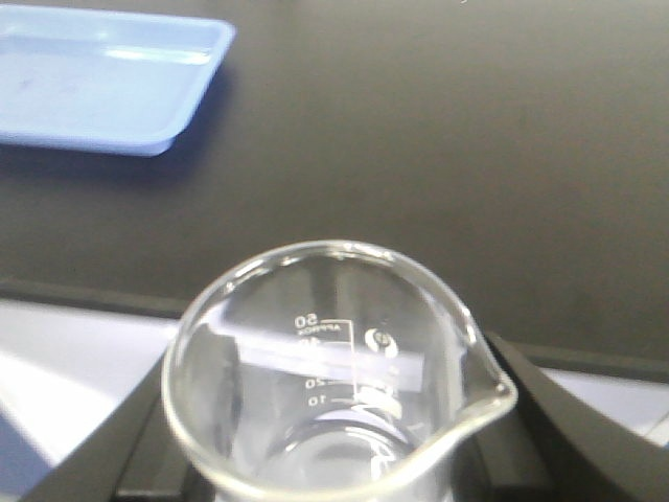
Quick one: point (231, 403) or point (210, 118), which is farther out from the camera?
point (210, 118)
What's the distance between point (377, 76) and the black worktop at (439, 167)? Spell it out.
seventeen centimetres
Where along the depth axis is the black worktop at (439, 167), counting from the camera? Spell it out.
forty-eight centimetres
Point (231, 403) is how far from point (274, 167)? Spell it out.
thirty-eight centimetres
